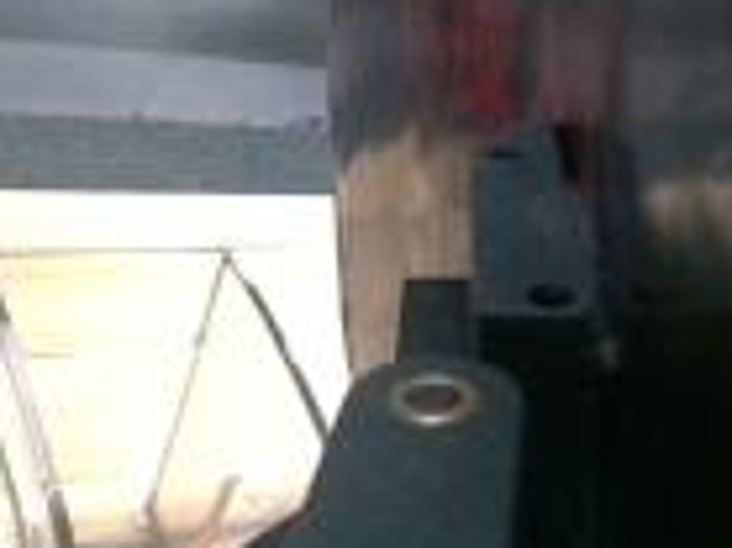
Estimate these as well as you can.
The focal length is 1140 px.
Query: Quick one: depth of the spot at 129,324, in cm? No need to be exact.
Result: 38
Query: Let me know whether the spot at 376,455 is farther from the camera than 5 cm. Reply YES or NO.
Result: YES
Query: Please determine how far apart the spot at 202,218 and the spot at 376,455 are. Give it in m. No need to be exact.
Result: 0.52
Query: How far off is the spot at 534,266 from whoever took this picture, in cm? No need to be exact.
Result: 9
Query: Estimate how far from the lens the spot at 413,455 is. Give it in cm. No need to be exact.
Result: 7
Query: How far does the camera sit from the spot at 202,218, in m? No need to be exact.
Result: 0.58
